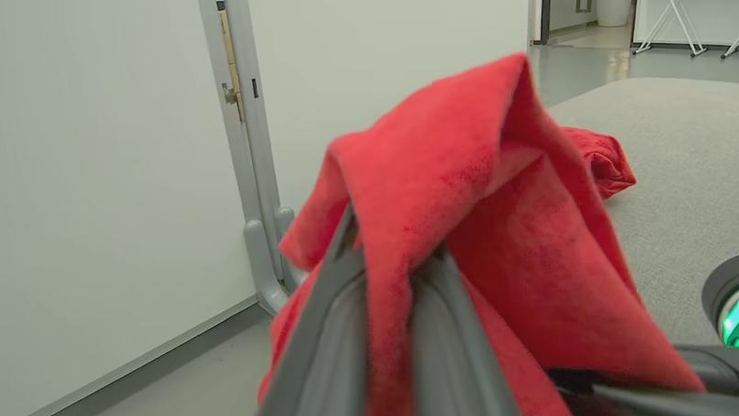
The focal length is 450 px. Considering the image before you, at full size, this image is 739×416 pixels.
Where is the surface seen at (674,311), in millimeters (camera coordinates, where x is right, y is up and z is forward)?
(266, -90, 388)

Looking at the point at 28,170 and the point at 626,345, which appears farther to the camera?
the point at 28,170

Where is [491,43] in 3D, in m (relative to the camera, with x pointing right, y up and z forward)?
(0.346, 0.462, 1.210)

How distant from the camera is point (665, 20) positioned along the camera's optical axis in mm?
3133

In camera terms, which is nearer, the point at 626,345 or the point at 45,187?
the point at 626,345

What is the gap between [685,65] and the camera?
112.10 inches

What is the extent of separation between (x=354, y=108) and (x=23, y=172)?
59.0cm

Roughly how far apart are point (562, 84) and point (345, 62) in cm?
227.6

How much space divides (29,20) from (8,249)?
310 millimetres

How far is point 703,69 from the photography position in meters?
2.710

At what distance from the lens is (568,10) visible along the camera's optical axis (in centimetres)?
425.7

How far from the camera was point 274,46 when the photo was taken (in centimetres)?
78.6

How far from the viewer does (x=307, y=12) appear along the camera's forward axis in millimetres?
809

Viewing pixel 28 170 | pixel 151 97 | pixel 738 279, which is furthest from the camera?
pixel 151 97

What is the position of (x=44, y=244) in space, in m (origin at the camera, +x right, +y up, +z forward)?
(-0.464, -0.053, 0.636)

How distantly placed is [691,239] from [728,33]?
3.330m

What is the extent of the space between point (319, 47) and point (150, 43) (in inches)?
12.25

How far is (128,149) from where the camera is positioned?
0.678m

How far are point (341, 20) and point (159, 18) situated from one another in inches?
13.75

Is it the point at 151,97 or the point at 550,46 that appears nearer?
the point at 151,97

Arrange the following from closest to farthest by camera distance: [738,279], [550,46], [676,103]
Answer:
[738,279]
[676,103]
[550,46]

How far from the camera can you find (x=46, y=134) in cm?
60.0

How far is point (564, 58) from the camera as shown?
11.301ft
